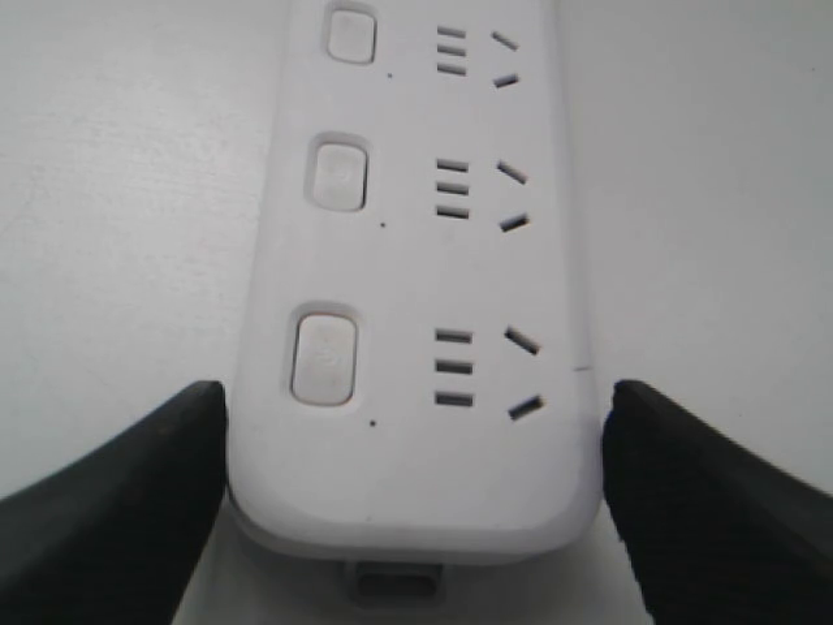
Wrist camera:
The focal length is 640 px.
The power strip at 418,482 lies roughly 1.1 cm from the fingertips.
